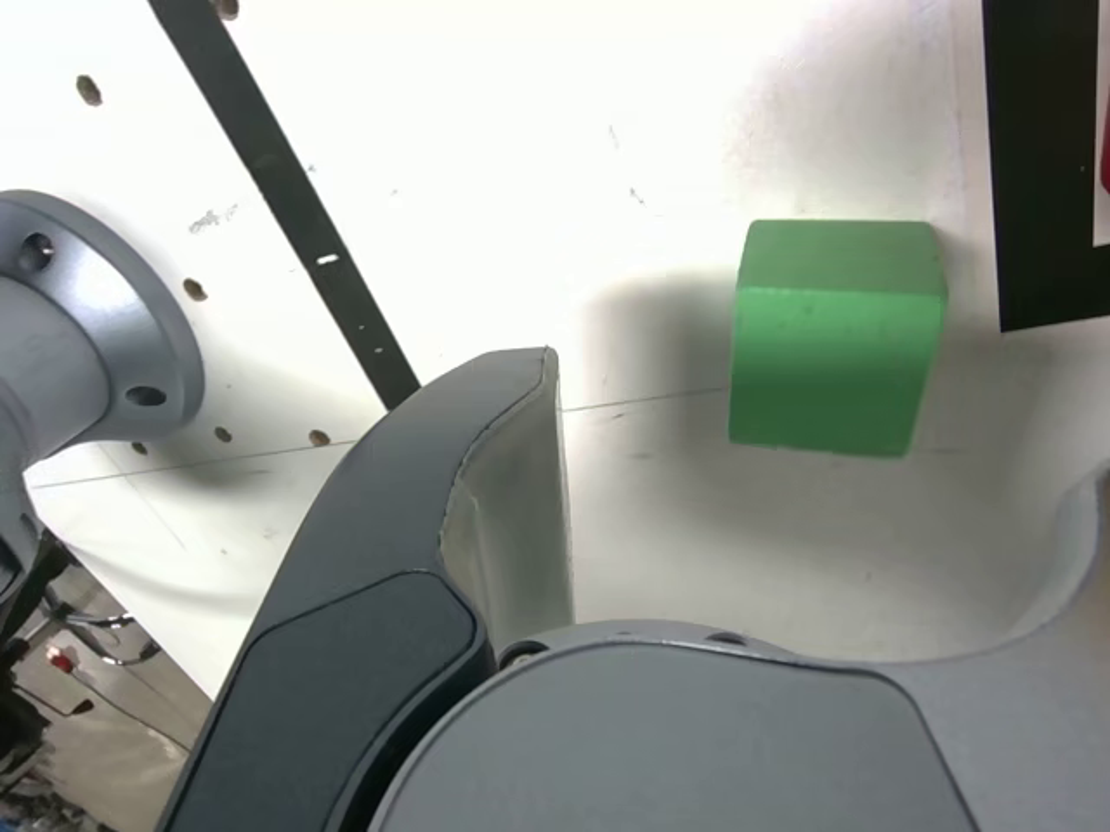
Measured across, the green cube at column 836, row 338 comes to 1.5 inches.
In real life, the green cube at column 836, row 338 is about 2.2 inches long.
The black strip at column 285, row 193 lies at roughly 8.1 inches from the camera.
